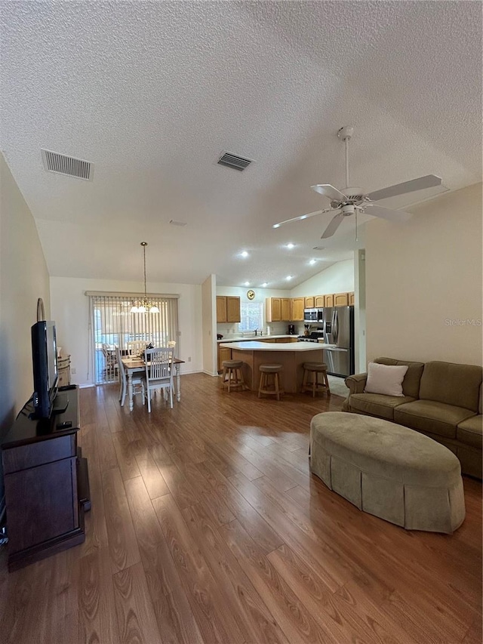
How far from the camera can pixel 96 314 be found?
6.14 metres

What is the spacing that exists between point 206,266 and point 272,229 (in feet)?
7.35

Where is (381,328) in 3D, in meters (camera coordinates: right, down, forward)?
(2.24, 0.10, 4.16)

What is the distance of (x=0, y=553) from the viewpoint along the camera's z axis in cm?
164

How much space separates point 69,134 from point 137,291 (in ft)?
15.0

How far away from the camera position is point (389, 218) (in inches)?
100.0

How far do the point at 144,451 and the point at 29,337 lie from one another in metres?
1.88

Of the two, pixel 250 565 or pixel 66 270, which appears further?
pixel 66 270

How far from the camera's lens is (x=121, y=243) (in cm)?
479

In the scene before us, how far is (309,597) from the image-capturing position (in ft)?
4.42

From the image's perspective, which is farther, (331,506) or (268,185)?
(268,185)

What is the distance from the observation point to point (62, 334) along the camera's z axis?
5.73m

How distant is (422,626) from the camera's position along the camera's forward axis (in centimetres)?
121

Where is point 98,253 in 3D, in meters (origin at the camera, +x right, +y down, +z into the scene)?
(-2.77, -1.33, 5.05)

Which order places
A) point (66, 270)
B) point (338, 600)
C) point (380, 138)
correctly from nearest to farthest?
point (338, 600) → point (380, 138) → point (66, 270)

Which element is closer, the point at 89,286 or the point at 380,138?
the point at 380,138

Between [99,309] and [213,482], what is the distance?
5.28 metres

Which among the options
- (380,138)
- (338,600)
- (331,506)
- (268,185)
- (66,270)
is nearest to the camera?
(338,600)

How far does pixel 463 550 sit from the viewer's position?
1618 mm

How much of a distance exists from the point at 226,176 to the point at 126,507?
10.8 ft

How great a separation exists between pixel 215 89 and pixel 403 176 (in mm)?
2347

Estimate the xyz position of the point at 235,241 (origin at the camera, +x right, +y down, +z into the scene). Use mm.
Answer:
(-125, -1570, 5059)

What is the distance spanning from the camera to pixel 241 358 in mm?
5711
